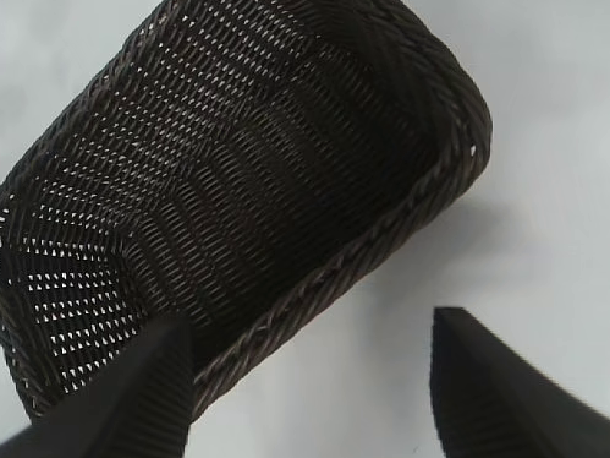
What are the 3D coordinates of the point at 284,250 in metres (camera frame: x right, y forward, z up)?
(-0.012, 0.374, -0.013)

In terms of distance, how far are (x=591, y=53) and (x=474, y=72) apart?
5.7 cm

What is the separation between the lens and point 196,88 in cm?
36.3

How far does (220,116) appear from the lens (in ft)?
1.26

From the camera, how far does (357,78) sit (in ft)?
1.19

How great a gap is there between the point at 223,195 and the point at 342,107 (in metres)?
0.09

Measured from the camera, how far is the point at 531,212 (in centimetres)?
31.8

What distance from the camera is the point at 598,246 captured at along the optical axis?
0.30m

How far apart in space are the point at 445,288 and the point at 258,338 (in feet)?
0.39

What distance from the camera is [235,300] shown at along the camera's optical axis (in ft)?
1.25

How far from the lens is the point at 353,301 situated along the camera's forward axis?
349mm

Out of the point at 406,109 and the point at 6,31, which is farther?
the point at 6,31

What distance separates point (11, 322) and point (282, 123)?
0.19 metres

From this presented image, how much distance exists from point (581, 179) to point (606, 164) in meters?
0.01

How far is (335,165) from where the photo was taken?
0.36 meters

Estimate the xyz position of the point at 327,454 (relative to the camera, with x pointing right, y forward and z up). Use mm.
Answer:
(12, 340, -119)

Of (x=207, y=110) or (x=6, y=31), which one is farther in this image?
(x=6, y=31)

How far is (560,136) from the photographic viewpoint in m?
0.32

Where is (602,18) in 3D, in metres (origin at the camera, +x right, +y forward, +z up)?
(0.152, 0.319, 0.107)

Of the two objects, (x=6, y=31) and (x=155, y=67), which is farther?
(x=6, y=31)

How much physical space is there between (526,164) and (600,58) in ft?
0.21
